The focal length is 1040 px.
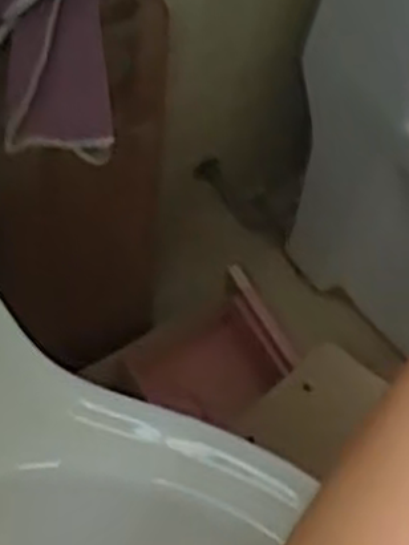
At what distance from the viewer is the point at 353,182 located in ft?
4.052

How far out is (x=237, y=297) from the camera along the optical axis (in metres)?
1.218

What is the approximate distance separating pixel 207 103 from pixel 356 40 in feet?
0.640

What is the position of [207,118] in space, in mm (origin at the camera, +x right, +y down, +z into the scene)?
(3, -179, 1221)

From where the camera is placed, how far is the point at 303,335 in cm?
132.4

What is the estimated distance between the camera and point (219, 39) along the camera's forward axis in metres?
1.111

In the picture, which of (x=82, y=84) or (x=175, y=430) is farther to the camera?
(x=82, y=84)

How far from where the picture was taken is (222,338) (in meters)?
1.246

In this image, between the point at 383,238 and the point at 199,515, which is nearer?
the point at 199,515

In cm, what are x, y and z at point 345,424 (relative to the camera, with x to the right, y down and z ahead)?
(14.9, 16.2, 112.4)

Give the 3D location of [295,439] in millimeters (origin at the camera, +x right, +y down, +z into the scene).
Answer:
(97, 179, 1134)

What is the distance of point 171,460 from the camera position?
492 mm

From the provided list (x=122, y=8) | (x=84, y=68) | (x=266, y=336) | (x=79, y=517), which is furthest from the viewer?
(x=266, y=336)

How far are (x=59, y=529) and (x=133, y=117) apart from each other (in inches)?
21.67

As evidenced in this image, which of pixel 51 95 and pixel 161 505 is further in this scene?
pixel 51 95

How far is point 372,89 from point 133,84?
32.0 centimetres

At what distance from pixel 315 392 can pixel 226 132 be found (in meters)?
0.342

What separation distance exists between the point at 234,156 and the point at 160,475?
857 mm

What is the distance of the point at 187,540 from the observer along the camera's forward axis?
1.632 feet

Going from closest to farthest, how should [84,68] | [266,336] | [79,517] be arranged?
1. [79,517]
2. [84,68]
3. [266,336]

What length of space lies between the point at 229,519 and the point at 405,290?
856 mm

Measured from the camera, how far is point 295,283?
1363mm

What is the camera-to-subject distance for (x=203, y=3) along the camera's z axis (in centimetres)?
102.8
